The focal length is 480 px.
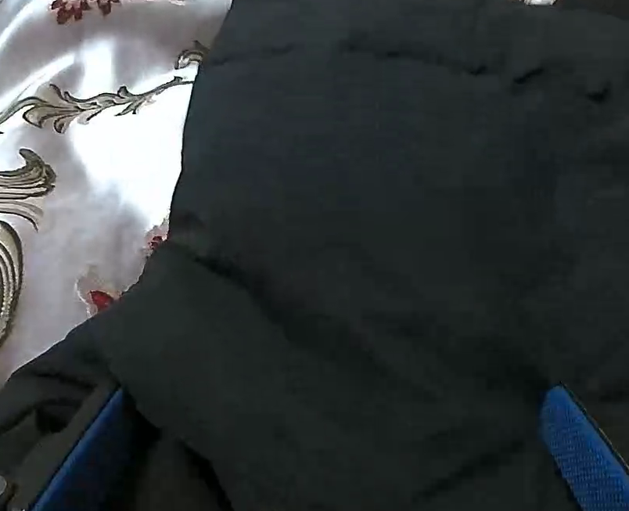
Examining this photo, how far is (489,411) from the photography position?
3.82 inches

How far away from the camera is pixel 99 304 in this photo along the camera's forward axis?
0.15 meters

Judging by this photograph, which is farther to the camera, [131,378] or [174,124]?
[174,124]

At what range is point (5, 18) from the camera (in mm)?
235

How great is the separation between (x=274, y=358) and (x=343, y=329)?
1.6cm

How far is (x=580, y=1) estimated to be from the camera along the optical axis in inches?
9.21

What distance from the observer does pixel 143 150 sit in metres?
0.20

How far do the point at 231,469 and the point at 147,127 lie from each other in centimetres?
17.0

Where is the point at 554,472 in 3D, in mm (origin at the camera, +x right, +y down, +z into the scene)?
(51, 48, 88)

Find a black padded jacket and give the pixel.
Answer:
(506, 203)

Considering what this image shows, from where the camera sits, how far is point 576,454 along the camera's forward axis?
8.1cm

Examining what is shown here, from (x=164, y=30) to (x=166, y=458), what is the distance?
239mm

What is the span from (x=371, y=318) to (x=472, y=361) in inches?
0.98

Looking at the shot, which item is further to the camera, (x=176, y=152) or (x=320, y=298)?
(x=176, y=152)

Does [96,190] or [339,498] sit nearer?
[339,498]

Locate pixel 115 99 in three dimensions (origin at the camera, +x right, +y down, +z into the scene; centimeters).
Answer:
(-10.6, -8.1, 22.9)

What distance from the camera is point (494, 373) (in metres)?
0.10

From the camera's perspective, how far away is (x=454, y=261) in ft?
0.37
